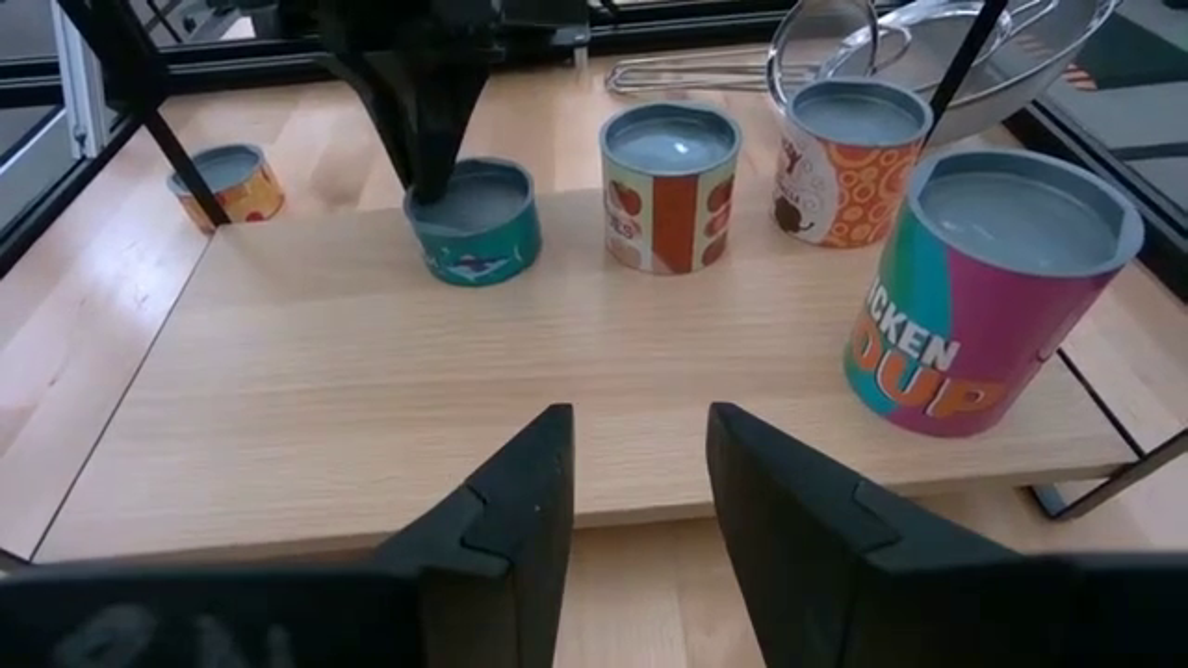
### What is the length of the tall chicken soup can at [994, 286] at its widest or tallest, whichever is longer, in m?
That's around 0.104 metres.

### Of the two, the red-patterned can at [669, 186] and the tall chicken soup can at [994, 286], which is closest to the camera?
The tall chicken soup can sits closer.

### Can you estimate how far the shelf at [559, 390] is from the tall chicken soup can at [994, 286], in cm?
Best guess: 15.9 centimetres.

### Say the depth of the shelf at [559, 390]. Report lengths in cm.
Its depth is about 25.6 centimetres.

